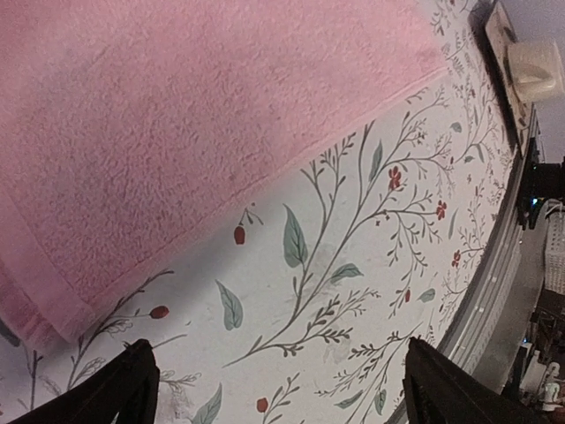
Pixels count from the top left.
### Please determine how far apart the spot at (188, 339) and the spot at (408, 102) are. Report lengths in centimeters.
Just about 20.7cm.

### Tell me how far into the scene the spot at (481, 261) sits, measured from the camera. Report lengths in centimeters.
29.6cm, roughly.

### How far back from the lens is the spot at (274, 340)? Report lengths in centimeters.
It's roughly 14.8cm from the lens.

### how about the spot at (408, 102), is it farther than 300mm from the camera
No

